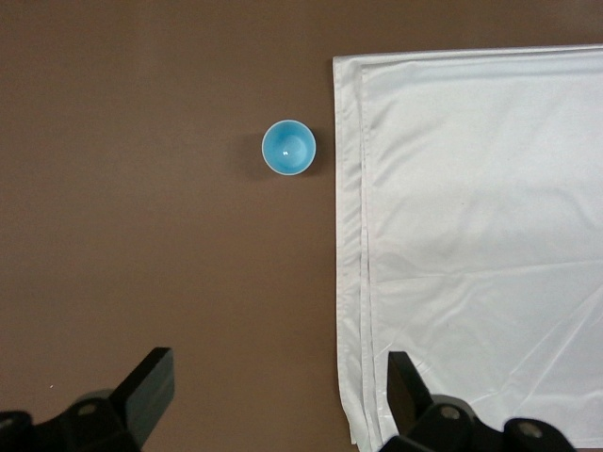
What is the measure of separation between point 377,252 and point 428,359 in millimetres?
216

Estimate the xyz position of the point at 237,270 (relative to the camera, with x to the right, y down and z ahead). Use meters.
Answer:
(-0.114, 0.069, 0.624)

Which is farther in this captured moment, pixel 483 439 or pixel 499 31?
pixel 499 31

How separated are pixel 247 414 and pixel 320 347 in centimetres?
18.5

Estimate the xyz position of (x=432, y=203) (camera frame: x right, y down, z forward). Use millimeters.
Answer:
(214, -44, 609)

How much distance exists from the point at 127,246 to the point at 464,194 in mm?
575

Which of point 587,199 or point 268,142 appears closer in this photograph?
point 268,142

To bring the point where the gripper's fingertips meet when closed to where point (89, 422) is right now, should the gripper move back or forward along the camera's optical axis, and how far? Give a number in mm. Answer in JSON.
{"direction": "back", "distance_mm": 66}

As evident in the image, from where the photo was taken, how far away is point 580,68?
577mm

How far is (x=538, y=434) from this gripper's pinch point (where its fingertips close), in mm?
101

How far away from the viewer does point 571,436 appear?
66.7cm

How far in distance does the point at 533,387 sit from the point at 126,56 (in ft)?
2.951

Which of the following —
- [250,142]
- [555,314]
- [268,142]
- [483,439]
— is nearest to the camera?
[483,439]

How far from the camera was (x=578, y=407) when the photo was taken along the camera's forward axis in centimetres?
65.9

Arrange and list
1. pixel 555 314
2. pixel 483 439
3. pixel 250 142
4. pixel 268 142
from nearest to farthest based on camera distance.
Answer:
pixel 483 439 → pixel 268 142 → pixel 250 142 → pixel 555 314

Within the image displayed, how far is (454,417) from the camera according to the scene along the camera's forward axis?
0.334 feet

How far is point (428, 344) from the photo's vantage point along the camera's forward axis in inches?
25.28

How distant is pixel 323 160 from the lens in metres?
0.601

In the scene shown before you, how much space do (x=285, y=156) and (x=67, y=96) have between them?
366 mm

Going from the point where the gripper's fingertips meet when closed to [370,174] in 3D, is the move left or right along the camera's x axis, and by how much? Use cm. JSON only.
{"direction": "right", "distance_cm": 11.9}

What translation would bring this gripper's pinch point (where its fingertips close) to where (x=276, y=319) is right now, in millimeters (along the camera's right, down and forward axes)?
(-38, 94, 471)

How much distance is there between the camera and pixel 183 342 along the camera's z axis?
63.9 cm

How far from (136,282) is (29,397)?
11.58 inches

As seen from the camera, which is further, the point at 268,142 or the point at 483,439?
the point at 268,142

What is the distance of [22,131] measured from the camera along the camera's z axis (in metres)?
0.591

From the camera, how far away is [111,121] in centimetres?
59.1

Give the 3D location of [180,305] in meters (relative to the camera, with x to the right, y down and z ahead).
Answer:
(-0.215, 0.131, 0.631)
